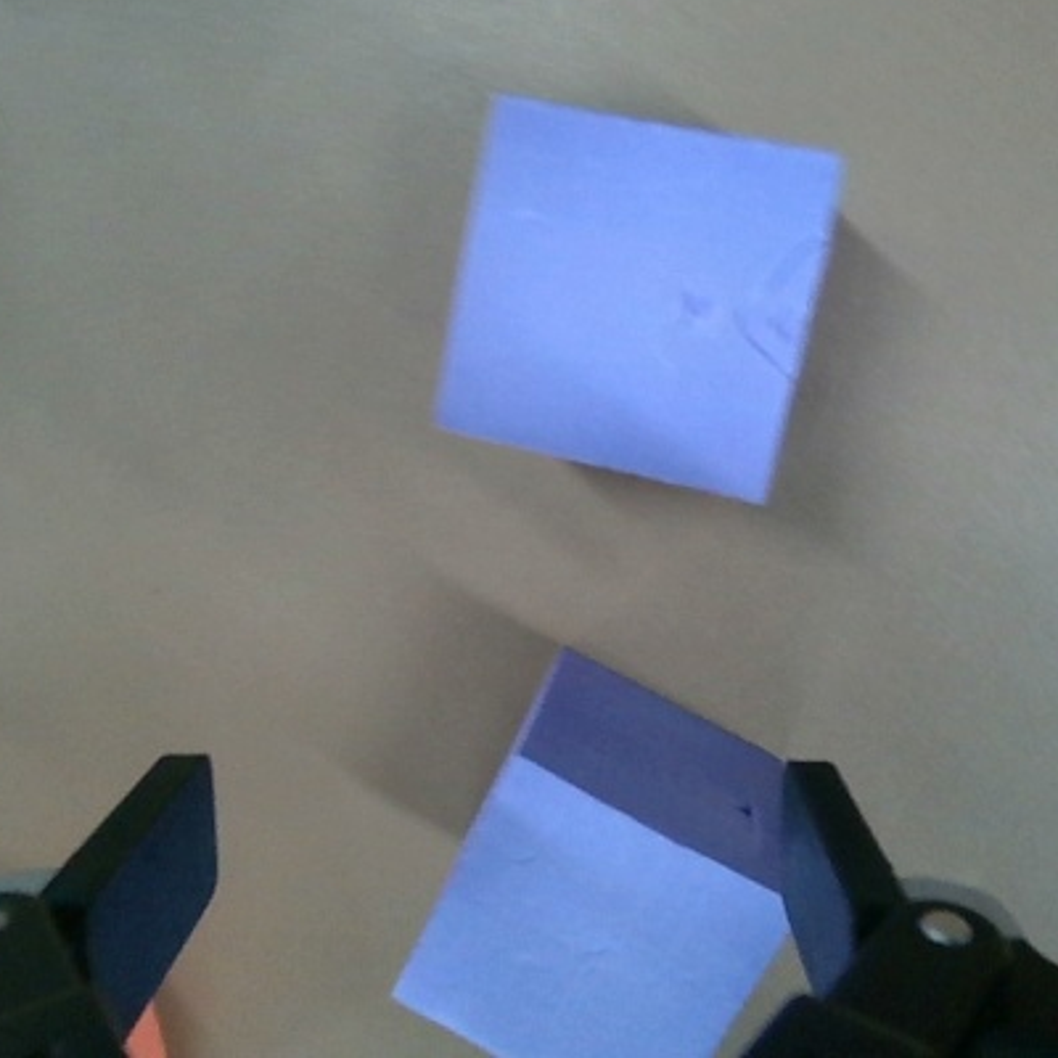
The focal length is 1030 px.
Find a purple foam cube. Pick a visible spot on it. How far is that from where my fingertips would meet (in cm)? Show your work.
Where the fingertips would meet: at (496, 822), depth ≈ 16.4 cm
Purple foam cube: at (644, 257), depth ≈ 17.5 cm
Forward = object depth - fingertip depth = 17.5 - 16.4 = 1.1 cm
Right of the fingertips ≈ 2.4 cm
Down from the fingertips ≈ -9.2 cm
Straight-line distance = √(forward² + right² + down²) = √(1.1² + 2.4² + (-9.2)²) = 9.6 cm
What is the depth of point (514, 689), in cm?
25.4
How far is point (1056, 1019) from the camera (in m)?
0.099
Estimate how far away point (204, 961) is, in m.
0.281
